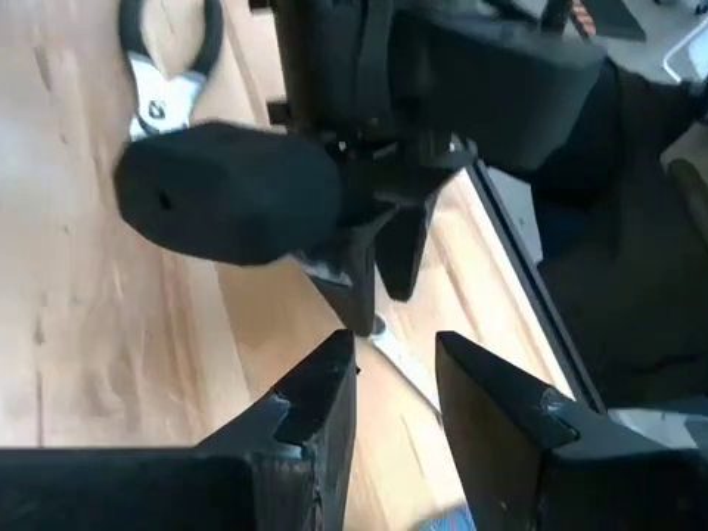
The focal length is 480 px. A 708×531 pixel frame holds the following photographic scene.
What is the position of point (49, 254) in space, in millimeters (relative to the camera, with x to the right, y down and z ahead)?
(-130, -5, 201)

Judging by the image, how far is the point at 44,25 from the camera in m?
0.247

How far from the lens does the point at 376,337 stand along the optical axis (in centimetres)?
24.1

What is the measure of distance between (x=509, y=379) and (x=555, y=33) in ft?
0.362

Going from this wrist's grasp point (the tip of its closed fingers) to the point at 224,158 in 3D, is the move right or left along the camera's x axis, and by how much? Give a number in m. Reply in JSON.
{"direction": "left", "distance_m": 0.041}

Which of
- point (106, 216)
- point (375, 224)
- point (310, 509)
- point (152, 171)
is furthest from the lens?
point (106, 216)

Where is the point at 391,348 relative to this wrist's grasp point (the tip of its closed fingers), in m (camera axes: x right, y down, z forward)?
(0.009, 0.022, 0.131)

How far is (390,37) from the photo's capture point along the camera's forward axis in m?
0.144

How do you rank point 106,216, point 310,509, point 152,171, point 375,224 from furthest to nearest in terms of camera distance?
point 106,216 → point 375,224 → point 152,171 → point 310,509

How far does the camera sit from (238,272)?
0.233 m

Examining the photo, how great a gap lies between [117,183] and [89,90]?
5.74 inches

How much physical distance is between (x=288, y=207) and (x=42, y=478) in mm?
96

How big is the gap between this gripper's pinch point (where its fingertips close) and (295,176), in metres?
0.053

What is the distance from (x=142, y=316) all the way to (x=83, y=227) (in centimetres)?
4.9

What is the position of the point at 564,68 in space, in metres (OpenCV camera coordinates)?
(0.056, -0.053, 0.128)

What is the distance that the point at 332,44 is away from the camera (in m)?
0.144

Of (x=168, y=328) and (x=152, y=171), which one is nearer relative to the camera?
(x=152, y=171)

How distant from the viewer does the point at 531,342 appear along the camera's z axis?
0.287 meters

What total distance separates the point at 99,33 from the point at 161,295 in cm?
15.7

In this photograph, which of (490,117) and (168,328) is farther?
(168,328)

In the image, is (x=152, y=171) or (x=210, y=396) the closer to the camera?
(x=152, y=171)

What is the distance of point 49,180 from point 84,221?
2.6 cm

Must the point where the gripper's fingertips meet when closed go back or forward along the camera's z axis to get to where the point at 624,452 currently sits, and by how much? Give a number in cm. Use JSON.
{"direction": "back", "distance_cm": 5.3}

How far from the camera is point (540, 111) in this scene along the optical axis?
13.6cm

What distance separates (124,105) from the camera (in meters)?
0.247

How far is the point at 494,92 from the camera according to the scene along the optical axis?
0.138 metres

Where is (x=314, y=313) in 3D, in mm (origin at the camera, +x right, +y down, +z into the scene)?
(-20, 24, 240)
